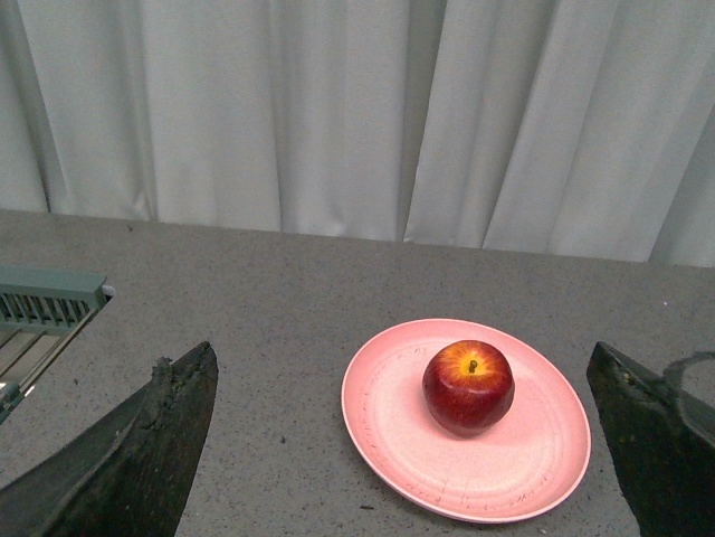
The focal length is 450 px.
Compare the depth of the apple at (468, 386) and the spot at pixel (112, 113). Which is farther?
The spot at pixel (112, 113)

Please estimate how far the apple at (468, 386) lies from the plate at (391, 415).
9.0 cm

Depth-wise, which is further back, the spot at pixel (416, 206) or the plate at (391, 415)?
The spot at pixel (416, 206)

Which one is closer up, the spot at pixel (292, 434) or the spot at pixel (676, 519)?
The spot at pixel (676, 519)

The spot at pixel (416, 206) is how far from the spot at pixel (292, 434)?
39.5 cm

